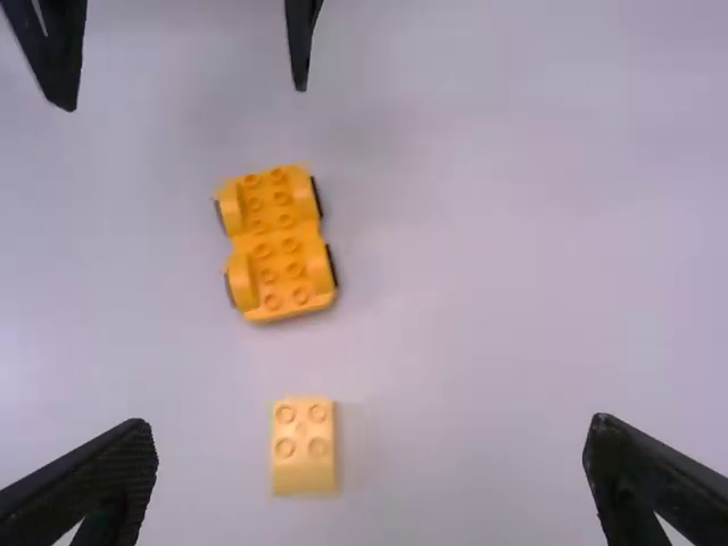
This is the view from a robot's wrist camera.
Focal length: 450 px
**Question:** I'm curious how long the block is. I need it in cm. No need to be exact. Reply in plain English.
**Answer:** My estimate is 5cm.

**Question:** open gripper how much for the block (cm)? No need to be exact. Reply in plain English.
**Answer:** 3cm, roughly.

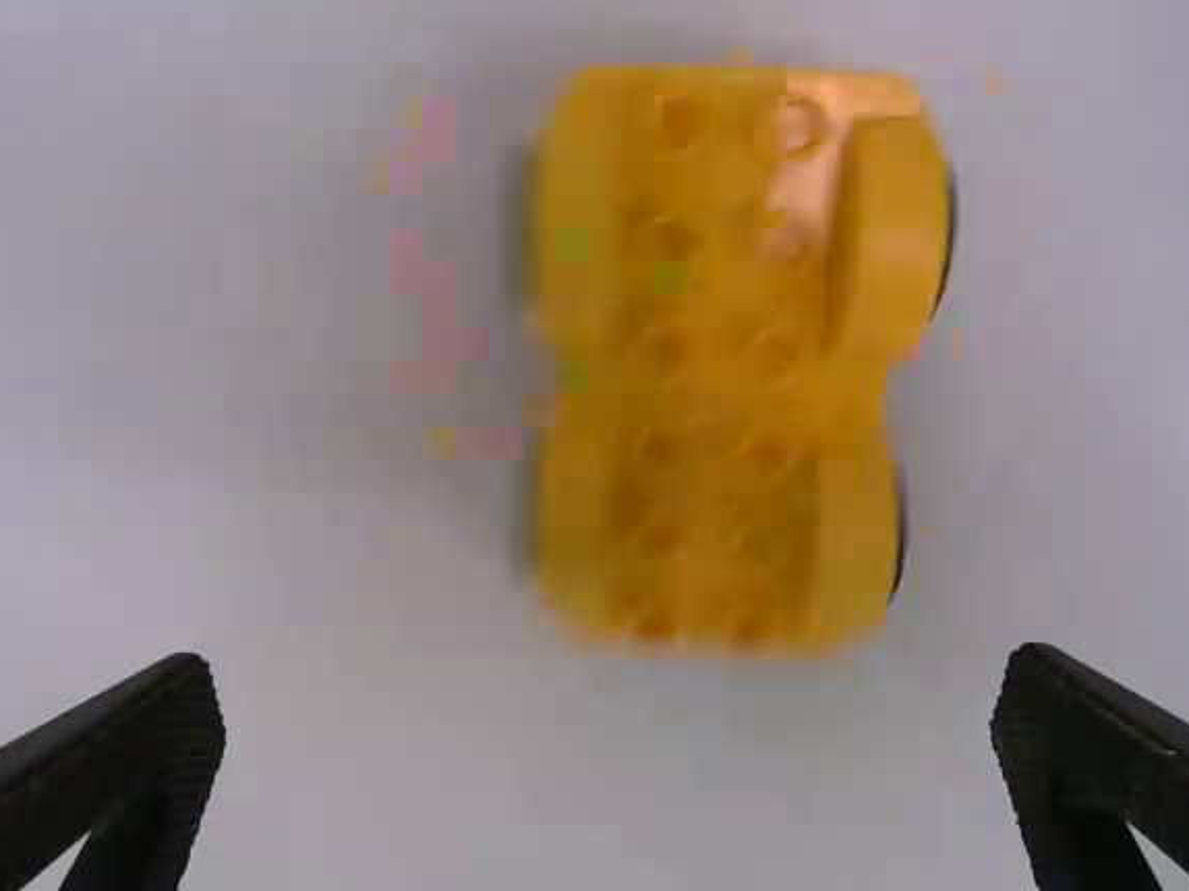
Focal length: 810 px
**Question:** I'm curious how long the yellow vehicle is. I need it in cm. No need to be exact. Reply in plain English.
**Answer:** My estimate is 9cm.

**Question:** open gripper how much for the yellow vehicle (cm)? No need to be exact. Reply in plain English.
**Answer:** 5cm, roughly.

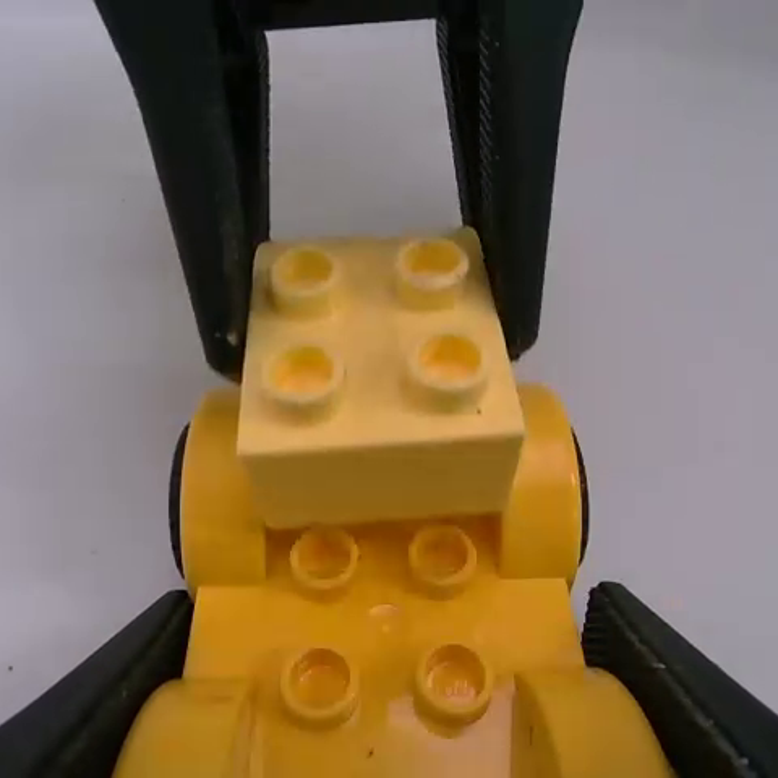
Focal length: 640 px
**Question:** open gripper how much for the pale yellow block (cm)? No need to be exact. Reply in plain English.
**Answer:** 3cm, roughly.

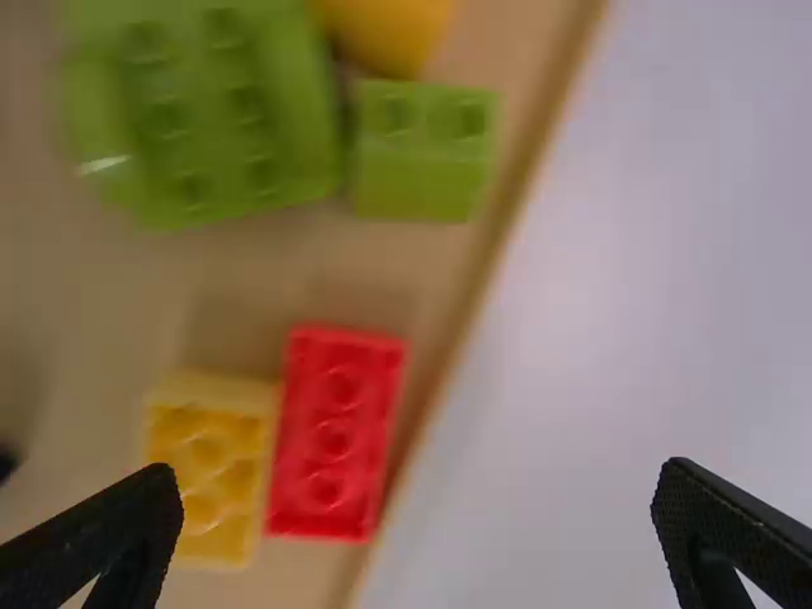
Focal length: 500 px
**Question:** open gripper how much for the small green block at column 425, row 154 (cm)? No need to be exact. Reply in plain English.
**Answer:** 3cm, roughly.

